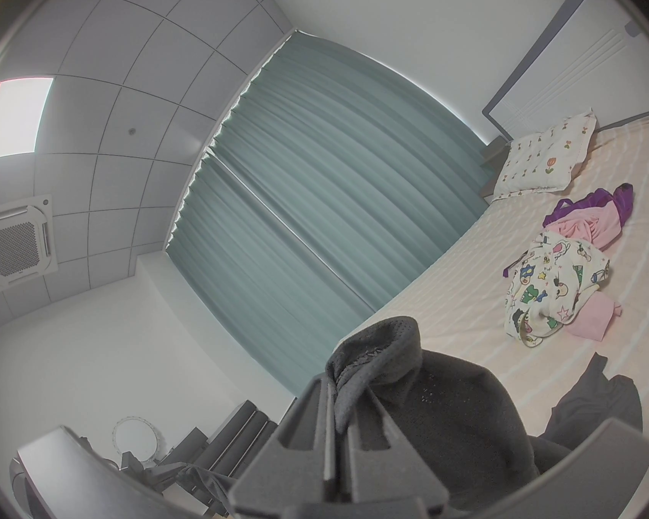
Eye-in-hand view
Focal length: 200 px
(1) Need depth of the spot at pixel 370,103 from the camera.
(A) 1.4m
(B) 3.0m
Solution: (A) 1.4m
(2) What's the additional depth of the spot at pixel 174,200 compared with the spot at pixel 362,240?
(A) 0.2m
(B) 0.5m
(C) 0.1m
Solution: (B) 0.5m
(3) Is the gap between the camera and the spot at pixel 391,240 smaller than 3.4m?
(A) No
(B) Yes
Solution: (B) Yes
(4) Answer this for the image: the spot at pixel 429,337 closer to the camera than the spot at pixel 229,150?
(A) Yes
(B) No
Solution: (A) Yes
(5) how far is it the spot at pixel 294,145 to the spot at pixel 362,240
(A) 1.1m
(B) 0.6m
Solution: (A) 1.1m
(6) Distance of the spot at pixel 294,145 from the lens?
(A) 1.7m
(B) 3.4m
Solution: (A) 1.7m
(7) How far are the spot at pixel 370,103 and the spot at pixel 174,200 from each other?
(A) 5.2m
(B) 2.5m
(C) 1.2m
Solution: (B) 2.5m
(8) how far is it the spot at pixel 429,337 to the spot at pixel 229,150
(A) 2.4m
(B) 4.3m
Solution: (A) 2.4m
